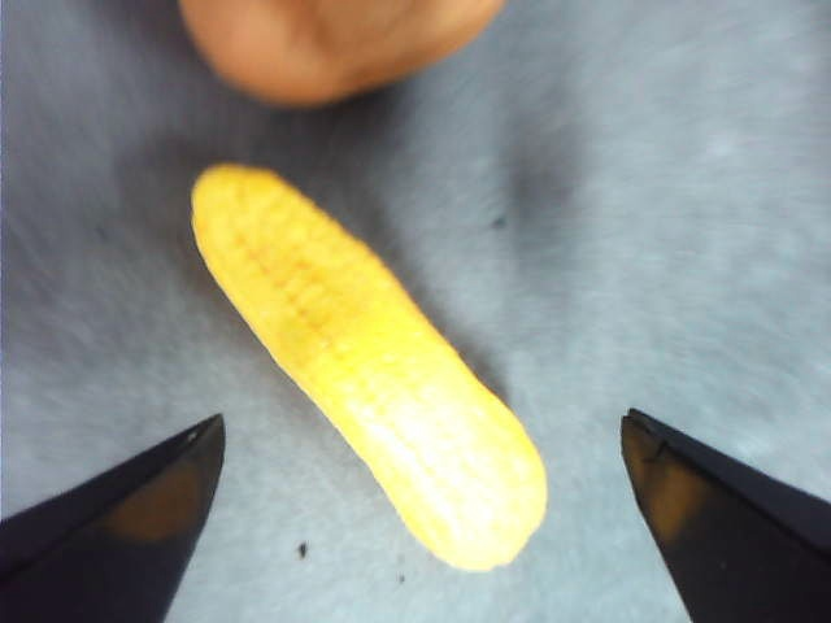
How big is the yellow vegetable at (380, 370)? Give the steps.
Real size ≈ 13.6 cm
Edge pixels: (218, 166), (521, 547)
Apparent size = √((521 − 218)² + (547 − 166)²) = 487 px
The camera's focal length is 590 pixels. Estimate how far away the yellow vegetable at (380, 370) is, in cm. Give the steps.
Distance from the camera = focal length × real size ÷ apparent size = 590 × 13.6 ÷ 487 = 16.5 cm
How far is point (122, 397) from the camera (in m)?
0.17
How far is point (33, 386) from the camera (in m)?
0.16
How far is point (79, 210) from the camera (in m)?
0.17
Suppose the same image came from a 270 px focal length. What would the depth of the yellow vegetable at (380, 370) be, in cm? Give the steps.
Distance from the camera = focal length × real size ÷ apparent size = 270 × 13.6 ÷ 487 = 7.5 cm
